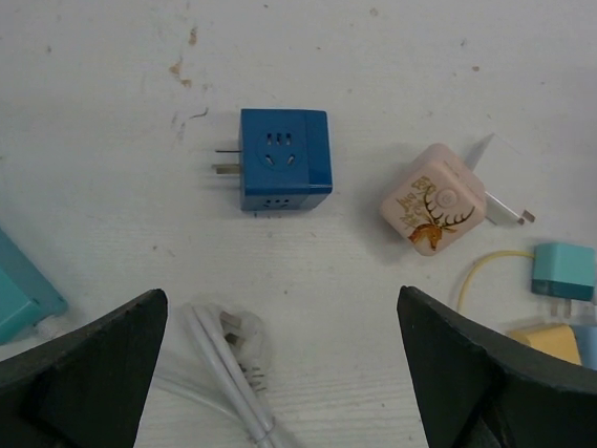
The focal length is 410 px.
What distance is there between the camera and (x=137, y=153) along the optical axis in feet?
1.01

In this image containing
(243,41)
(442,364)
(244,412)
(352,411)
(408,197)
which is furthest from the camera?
(243,41)

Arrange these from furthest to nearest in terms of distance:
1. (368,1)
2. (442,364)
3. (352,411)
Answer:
(368,1) → (352,411) → (442,364)

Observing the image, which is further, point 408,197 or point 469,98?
point 469,98

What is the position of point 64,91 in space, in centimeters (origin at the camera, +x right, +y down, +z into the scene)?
(-17.5, -9.9, 30.6)

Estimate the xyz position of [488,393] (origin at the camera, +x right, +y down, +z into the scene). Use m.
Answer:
(0.037, 0.033, 0.077)

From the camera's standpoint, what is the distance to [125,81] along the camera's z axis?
1.036 feet

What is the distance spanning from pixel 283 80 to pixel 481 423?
0.31 m

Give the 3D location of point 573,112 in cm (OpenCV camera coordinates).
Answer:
(26.7, -10.8, 38.8)

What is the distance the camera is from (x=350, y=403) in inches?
12.03

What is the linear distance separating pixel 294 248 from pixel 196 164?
99 mm

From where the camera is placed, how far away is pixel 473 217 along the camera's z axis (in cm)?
26.9

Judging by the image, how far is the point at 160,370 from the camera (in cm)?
28.5

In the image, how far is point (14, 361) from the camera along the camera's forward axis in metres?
0.09

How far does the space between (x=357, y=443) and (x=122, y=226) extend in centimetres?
23.6

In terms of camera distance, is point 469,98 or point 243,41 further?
point 469,98

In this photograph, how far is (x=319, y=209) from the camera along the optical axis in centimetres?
32.7

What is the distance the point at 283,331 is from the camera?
1.004ft

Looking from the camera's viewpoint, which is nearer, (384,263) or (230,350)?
(230,350)

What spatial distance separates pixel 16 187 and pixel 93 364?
0.25 m

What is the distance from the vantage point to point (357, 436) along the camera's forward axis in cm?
30.2

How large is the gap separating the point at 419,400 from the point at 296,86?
0.28 metres

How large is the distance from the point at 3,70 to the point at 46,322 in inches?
7.49
